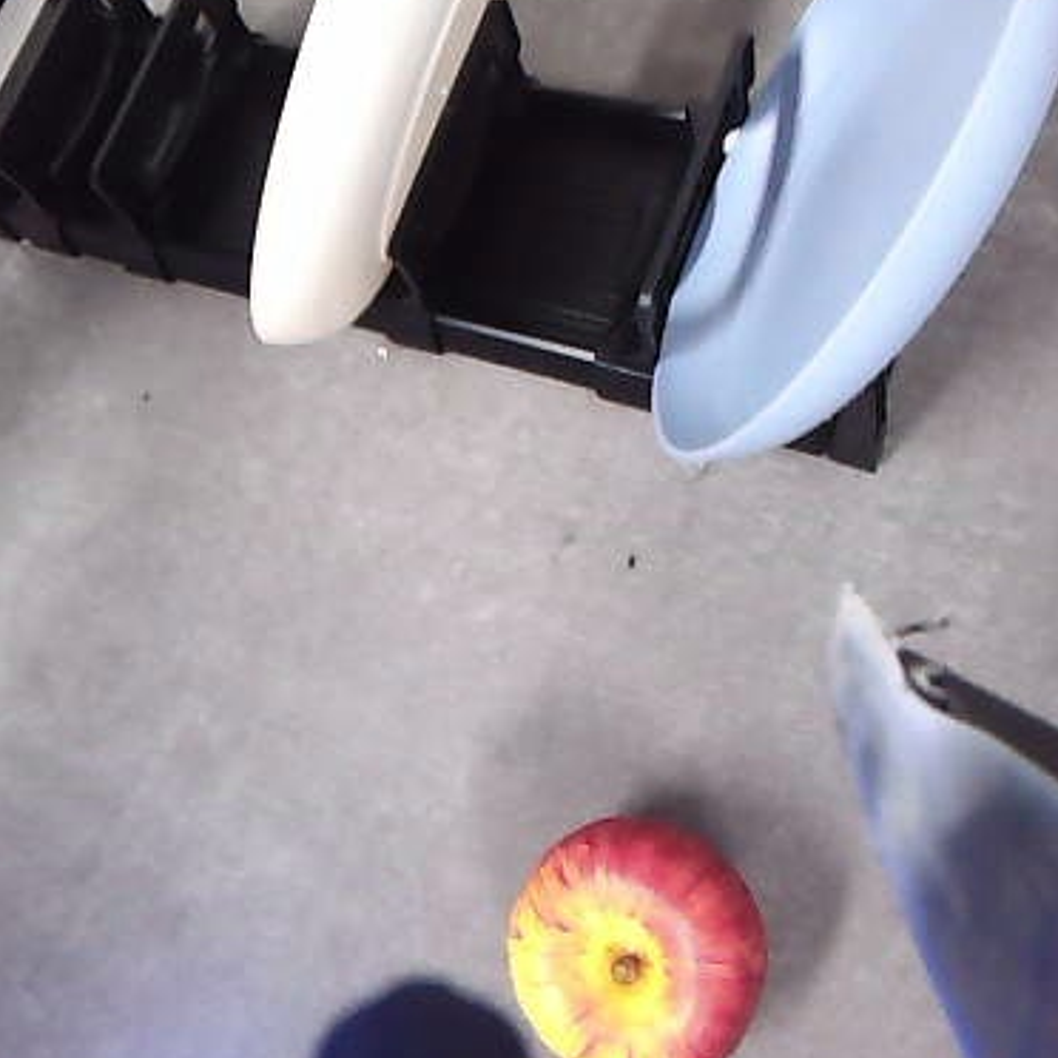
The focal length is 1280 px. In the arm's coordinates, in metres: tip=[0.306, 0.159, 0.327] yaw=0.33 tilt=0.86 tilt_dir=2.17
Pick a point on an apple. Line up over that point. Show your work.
Apple: pixel (635, 948)
Going straight down, the gripper lands at: (661, 891)
Offset right in the image ≈ -0.009 m
Offset up in the image ≈ -0.014 m
Image right, in the arm's axes = (cos(yaw), sin(yaw)) = (cos(0.33), sin(0.33)) = (0.946, 0.324)
Image up, in the arm's axes = (-sin(yaw), cos(yaw)) = (-0.324, 0.946)
Move = offset right · image right + offset up · image up = -0.009 · (0.946, 0.324) + (-0.014) · (-0.324, 0.946) = (-0.004, -0.016) m
Target = tip + move = (0.306, 0.159) + (-0.004, -0.016) = (0.302, 0.143) m
Length of the move = √((-0.004)² + (-0.016)²) = 0.016 m
Lined up before moving (within 0.02 m)? 0.016 < 0.02, so yes
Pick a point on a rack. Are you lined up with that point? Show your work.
Rack: pixel (538, 228)
Going straight down, the gripper lands at: (661, 891)
Offset right in the image ≈ -0.032 m
Offset up in the image ≈ 0.245 m
Image right, in the arm's axes = (cos(yaw), sin(yaw)) = (cos(0.33), sin(0.33)) = (0.946, 0.324)
Image up, in the arm's axes = (-sin(yaw), cos(yaw)) = (-0.324, 0.946)
Move = offset right · image right + offset up · image up = -0.032 · (0.946, 0.324) + 0.245 · (-0.324, 0.946) = (-0.110, 0.221) m
Target = tip + move = (0.306, 0.159) + (-0.110, 0.221) = (0.196, 0.380) m
Length of the move = √((-0.110)² + 0.221²) = 0.247 m
Lined up (within 0.02 m)? 0.247 ≥ 0.02, so no
